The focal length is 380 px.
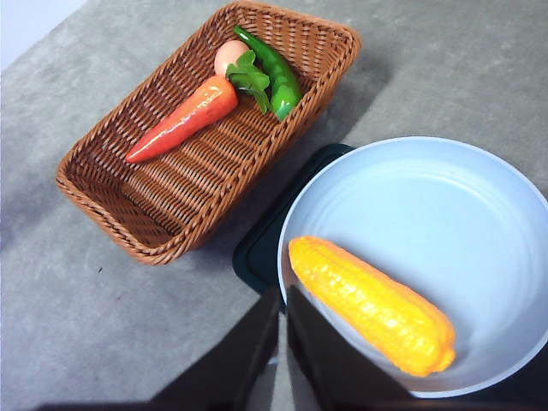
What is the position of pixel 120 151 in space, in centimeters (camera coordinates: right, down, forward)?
(-17.2, -5.7, 41.6)

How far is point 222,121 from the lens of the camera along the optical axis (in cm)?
42.6

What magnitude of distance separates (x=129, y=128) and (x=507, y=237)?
36.9cm

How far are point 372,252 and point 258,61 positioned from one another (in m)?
0.24

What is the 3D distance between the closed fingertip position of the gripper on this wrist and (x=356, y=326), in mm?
158

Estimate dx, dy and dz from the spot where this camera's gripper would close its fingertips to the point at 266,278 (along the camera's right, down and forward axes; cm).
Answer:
(-1.3, 3.3, 20.3)

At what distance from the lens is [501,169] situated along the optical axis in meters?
0.29

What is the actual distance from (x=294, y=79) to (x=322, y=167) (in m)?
0.10

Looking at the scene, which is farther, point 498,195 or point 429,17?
point 429,17

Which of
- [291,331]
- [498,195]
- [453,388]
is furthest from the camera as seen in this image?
[498,195]

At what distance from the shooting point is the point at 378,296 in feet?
0.82

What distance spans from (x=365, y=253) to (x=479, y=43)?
0.26 meters

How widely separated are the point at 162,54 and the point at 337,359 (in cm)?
55.9

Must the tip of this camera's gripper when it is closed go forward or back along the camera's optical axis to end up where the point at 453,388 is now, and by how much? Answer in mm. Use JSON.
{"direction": "forward", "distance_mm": 111}

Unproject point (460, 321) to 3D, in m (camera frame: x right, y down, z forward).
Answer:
(0.125, 0.082, 0.271)

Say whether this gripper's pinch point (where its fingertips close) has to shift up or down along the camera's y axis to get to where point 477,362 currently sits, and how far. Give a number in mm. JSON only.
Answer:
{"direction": "down", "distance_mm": 73}

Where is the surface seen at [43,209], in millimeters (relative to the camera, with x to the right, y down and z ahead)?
(-278, 6, 454)

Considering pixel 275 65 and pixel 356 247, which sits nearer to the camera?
pixel 356 247

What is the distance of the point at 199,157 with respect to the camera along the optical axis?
409 millimetres

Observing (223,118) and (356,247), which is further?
(223,118)

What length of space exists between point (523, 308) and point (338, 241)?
0.451 ft

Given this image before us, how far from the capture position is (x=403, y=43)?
0.43 m

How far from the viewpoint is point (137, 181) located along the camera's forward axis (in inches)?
16.48

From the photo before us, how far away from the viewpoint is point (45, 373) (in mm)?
344

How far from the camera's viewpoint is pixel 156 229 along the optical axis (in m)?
0.36

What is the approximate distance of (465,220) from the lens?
0.996 feet

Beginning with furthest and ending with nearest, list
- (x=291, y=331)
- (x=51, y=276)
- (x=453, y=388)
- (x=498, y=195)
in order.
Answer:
(x=51, y=276) → (x=498, y=195) → (x=453, y=388) → (x=291, y=331)
